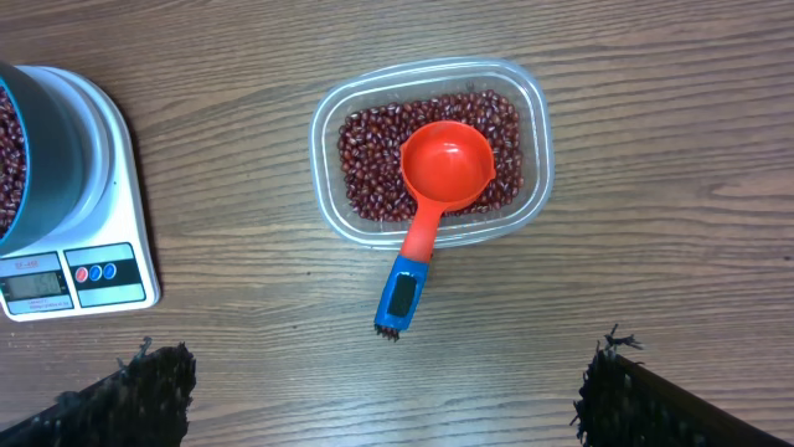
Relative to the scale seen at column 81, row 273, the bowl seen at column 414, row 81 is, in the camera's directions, 29.7 centimeters right, 14.2 centimeters up and 9.0 centimeters back.
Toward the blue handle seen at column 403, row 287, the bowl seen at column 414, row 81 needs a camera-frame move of 0.8 centimeters left, 13.6 centimeters down and 1.5 centimeters back.
